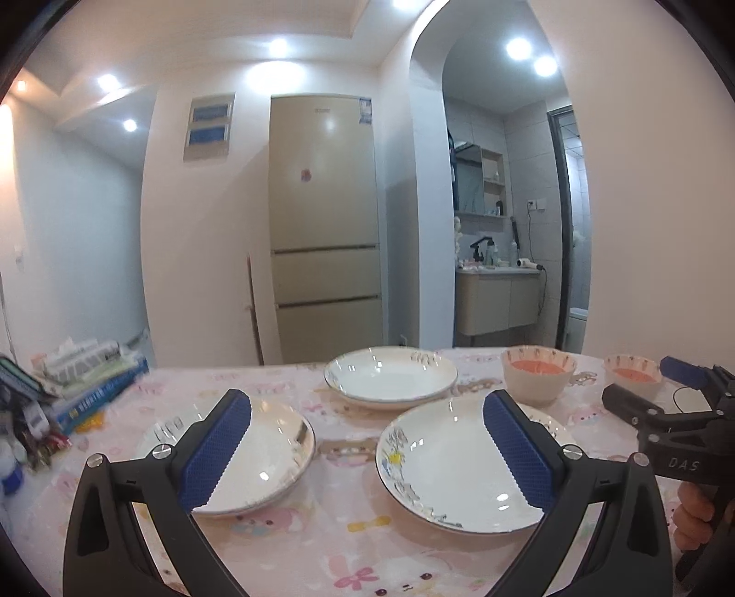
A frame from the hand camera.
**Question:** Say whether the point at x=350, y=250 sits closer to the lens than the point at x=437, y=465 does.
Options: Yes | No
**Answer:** No

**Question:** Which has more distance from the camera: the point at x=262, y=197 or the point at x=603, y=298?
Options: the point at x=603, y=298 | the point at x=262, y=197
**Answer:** the point at x=262, y=197

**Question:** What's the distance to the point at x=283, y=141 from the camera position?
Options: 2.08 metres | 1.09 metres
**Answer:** 1.09 metres

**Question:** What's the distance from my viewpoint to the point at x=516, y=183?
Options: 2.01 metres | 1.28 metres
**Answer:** 2.01 metres

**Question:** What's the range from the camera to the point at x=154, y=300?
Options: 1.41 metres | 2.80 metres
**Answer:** 1.41 metres

